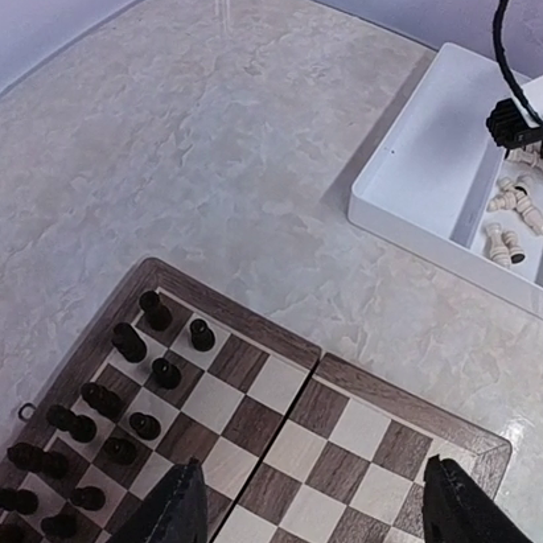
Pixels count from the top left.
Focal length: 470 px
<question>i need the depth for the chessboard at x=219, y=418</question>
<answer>10.7 inches</answer>
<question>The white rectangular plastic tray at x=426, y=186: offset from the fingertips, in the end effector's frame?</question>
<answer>Right: 4.1 inches; down: 1.5 inches; forward: 12.9 inches</answer>
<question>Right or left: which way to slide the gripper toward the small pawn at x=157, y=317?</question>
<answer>Left</answer>
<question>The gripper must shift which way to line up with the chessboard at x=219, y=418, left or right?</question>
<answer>Left</answer>
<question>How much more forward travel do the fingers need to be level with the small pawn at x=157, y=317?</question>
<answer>7.1 inches</answer>
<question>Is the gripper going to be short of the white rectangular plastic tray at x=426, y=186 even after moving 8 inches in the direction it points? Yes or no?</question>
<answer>Yes</answer>
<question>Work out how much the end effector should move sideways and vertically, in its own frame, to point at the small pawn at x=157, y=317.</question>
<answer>Left: 3.9 inches; down: 3.1 inches</answer>
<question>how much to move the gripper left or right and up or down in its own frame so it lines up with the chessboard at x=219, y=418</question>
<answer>Left: 2.2 inches; down: 4.8 inches</answer>
